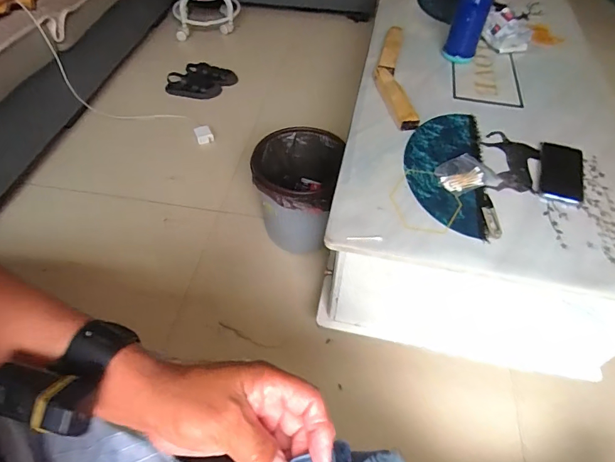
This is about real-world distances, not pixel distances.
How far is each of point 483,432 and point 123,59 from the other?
1.82 m

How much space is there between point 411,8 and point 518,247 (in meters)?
0.95

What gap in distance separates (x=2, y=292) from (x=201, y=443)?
0.624 ft

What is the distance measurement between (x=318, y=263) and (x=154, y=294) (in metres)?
0.45

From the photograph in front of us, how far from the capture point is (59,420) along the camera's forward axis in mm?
252

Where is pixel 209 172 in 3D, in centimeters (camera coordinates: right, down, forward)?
(-35.9, -21.4, 149.2)

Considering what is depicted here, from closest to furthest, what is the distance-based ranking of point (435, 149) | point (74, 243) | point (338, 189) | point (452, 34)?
point (338, 189) → point (435, 149) → point (452, 34) → point (74, 243)

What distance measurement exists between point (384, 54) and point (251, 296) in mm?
709

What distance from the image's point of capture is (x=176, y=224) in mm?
1229

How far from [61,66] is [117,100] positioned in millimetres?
256

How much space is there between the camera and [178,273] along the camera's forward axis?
3.756 ft

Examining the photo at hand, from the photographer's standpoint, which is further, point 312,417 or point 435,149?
point 435,149

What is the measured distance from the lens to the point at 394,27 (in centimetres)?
115.4

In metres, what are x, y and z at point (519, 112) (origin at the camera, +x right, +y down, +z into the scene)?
(0.487, -0.272, 0.932)

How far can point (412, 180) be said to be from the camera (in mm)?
767

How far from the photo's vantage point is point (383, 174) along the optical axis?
75.6 cm

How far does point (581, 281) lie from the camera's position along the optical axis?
0.63 m

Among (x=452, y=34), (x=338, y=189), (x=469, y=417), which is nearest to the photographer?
(x=338, y=189)

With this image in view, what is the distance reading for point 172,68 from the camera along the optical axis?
1.67 m

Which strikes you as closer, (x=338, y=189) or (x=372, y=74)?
(x=338, y=189)

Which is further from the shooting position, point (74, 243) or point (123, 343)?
point (74, 243)

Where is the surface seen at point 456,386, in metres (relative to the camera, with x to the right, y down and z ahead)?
(0.349, 0.363, 0.948)

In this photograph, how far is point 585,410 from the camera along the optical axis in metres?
0.89
